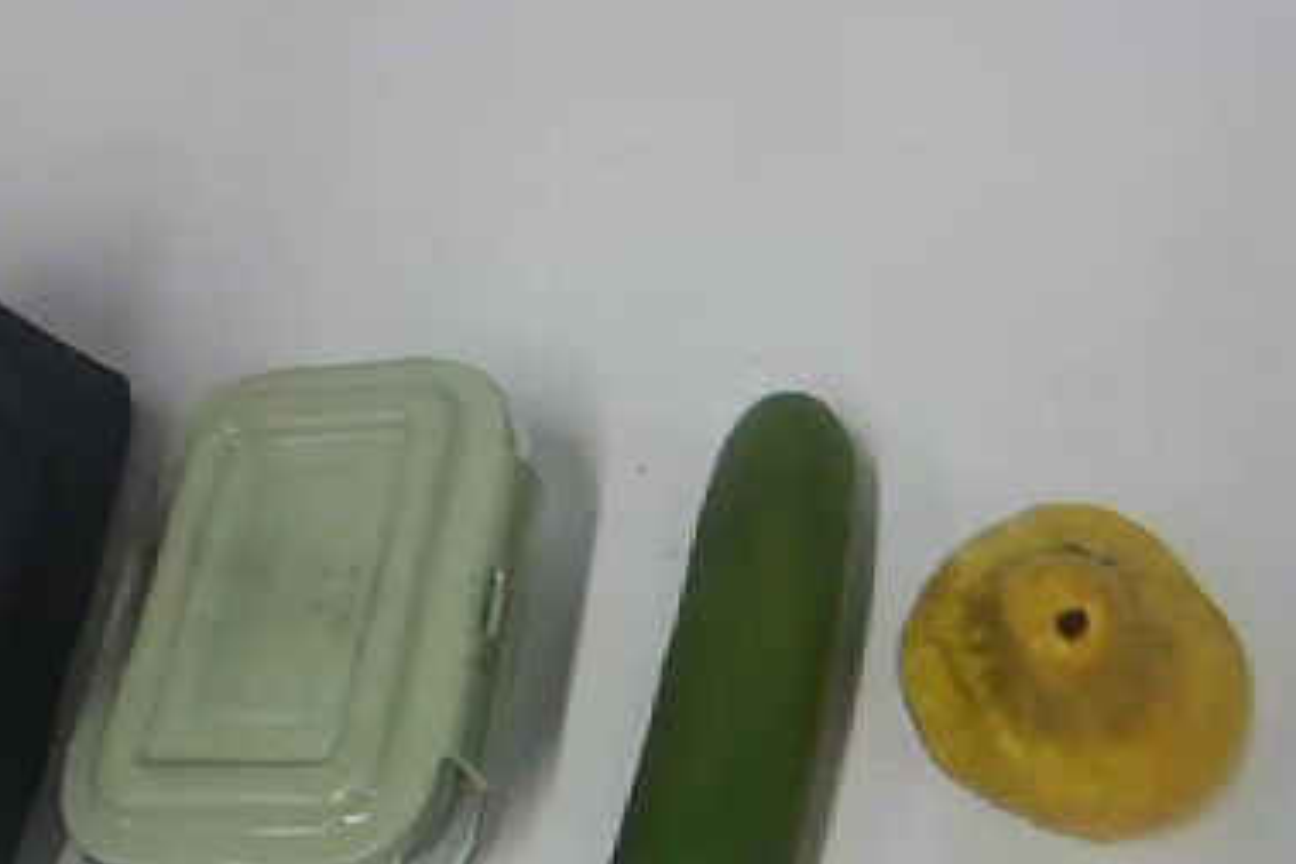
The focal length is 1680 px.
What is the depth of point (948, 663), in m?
0.36
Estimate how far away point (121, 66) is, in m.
0.64
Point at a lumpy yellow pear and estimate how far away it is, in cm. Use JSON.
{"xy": [1078, 680], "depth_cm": 32.0}
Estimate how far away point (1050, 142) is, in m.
0.48
